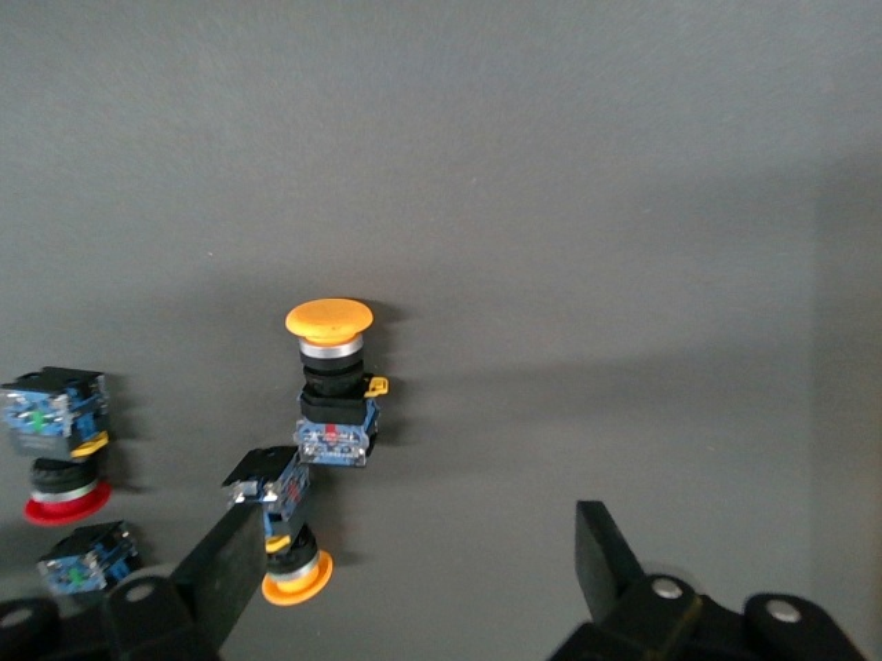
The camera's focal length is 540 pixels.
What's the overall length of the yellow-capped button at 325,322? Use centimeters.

3.9 centimeters.

